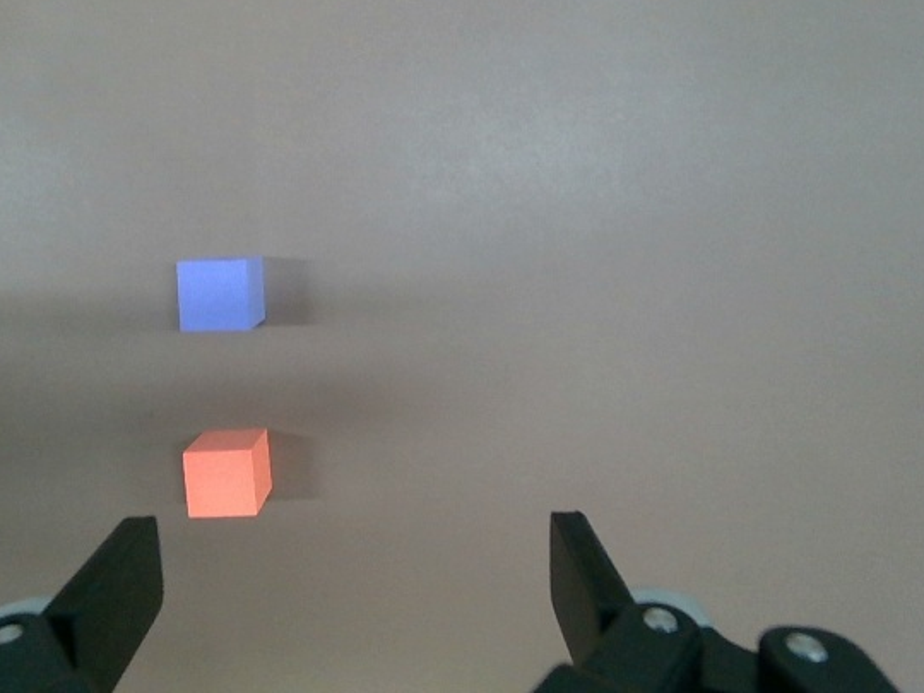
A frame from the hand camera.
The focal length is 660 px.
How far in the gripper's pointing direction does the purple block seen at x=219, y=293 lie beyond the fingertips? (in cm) 40.4
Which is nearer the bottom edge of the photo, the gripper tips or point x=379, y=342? the gripper tips
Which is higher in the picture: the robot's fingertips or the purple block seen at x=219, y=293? the purple block seen at x=219, y=293
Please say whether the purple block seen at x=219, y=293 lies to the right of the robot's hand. no
